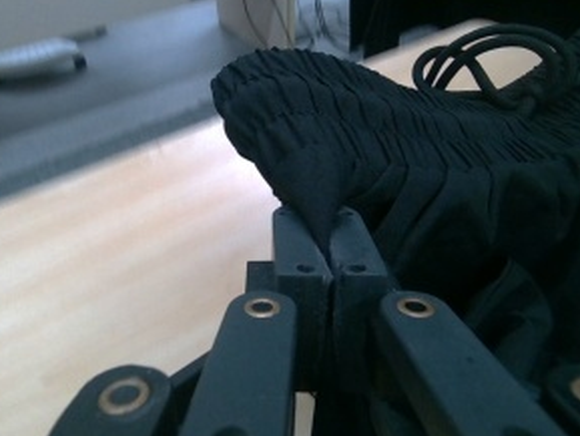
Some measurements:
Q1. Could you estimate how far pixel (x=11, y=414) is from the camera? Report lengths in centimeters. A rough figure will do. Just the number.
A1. 24

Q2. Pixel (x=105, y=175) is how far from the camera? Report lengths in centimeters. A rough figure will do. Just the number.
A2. 38

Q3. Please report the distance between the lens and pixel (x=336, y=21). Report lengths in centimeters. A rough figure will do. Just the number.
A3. 191

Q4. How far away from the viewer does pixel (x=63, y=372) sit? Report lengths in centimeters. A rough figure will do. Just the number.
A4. 26

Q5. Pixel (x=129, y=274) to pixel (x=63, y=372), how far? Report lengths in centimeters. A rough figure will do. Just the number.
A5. 8

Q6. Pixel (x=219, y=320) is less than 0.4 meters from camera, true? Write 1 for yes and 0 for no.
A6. 1

